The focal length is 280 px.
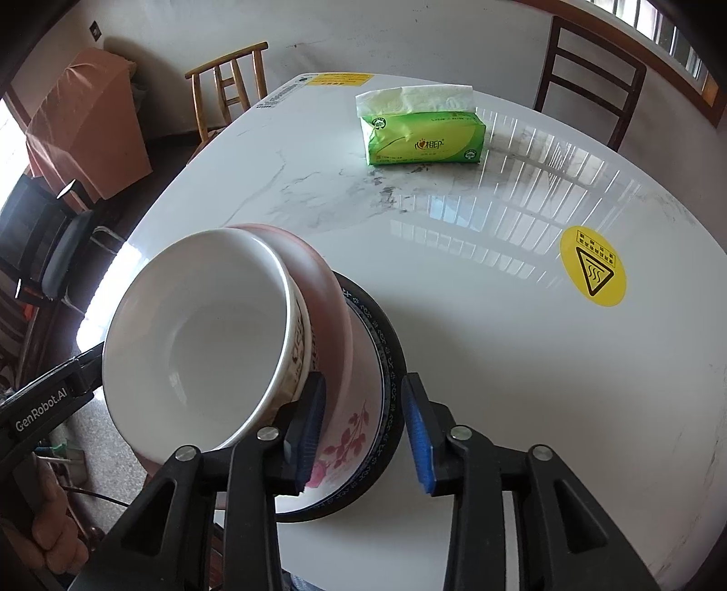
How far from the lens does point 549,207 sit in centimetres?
24.9

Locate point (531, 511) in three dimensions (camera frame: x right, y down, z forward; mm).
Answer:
(44, 52, 48)

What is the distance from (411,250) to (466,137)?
0.481 feet

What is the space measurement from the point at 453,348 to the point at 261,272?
0.15 metres

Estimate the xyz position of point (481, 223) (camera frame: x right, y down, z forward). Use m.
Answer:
(0.118, -0.084, 0.248)

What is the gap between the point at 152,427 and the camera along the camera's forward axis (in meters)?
0.11

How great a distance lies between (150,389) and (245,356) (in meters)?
0.06

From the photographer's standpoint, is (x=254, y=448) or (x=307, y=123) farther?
(x=307, y=123)

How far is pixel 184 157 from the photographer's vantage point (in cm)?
144.8

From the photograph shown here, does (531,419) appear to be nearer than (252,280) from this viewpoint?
No

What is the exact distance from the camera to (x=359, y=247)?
0.25 metres

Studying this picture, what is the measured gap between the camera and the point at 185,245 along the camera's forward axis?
0.13 meters

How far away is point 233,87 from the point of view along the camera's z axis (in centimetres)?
83.5

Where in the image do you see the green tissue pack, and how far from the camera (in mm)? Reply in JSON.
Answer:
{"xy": [423, 131], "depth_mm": 242}

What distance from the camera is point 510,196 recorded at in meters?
0.26

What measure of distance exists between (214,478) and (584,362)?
0.877 feet

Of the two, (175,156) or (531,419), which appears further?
(175,156)

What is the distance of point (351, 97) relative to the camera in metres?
0.38
